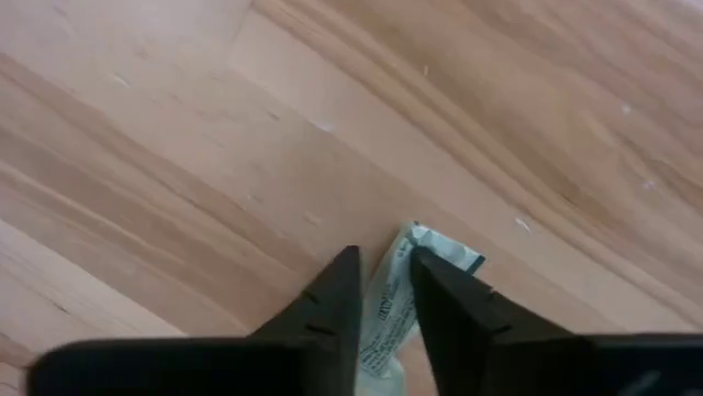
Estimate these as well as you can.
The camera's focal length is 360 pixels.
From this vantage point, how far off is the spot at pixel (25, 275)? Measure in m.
Roughly 0.133 m from the viewpoint.
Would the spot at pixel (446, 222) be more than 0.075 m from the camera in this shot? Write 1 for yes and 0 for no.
1
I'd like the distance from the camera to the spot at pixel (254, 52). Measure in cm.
10.2 cm from the camera.
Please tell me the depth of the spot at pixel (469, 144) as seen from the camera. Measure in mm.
Approximately 100 mm.
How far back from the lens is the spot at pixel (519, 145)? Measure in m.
0.099 m.
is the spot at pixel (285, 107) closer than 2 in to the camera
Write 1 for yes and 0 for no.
0
